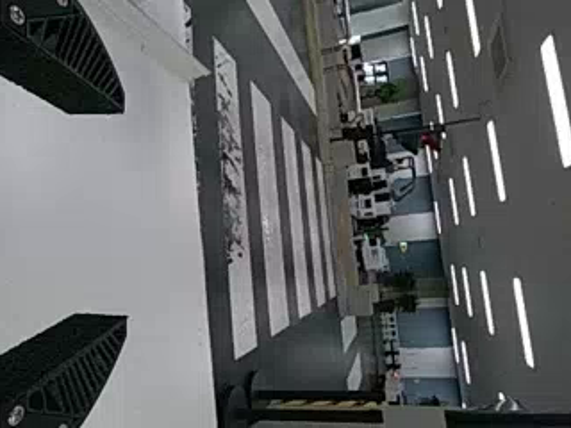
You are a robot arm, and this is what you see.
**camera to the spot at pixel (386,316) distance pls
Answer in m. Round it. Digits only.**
14.84

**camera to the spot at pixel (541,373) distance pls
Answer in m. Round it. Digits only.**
5.22

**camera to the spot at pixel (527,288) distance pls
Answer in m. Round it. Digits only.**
5.39

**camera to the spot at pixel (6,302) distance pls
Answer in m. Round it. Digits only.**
0.33

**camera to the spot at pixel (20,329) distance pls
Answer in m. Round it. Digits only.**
0.34

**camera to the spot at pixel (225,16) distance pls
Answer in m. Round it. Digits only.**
3.05

